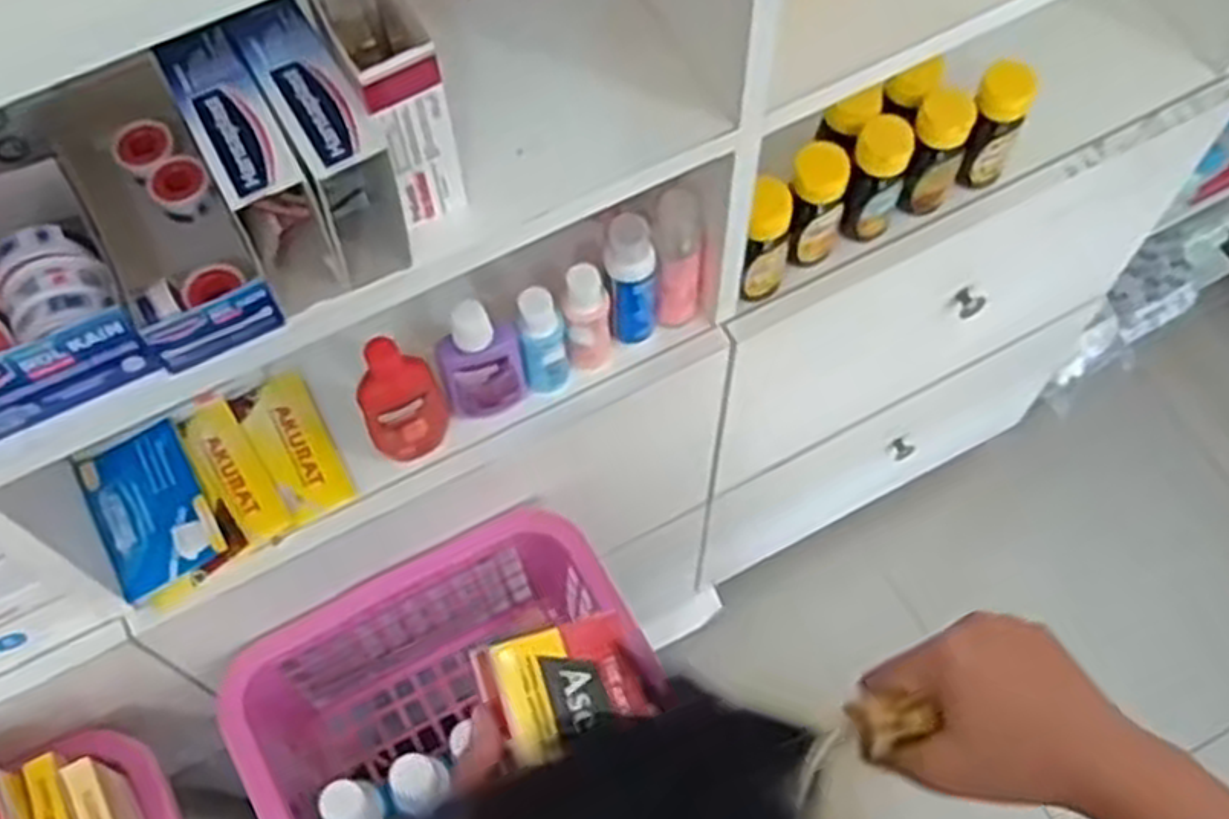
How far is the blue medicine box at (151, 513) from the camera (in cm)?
78.4
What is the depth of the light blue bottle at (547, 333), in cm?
78.8
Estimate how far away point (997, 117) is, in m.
0.826
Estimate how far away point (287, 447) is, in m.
0.807
